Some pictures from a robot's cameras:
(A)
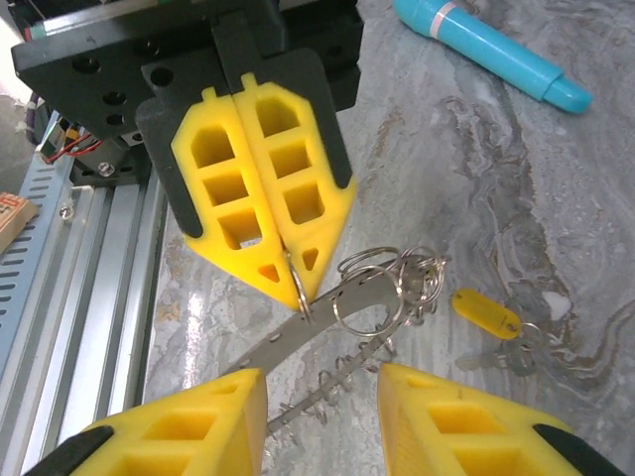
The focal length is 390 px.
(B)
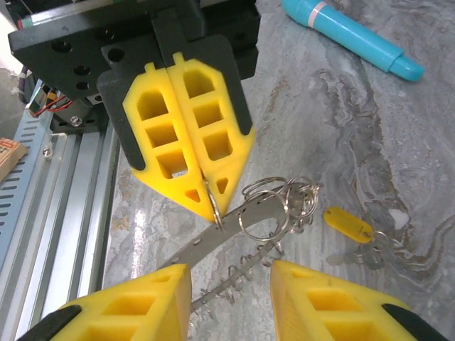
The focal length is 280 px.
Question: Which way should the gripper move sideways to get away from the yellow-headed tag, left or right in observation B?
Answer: Left.

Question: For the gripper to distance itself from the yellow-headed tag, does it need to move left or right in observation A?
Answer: Left.

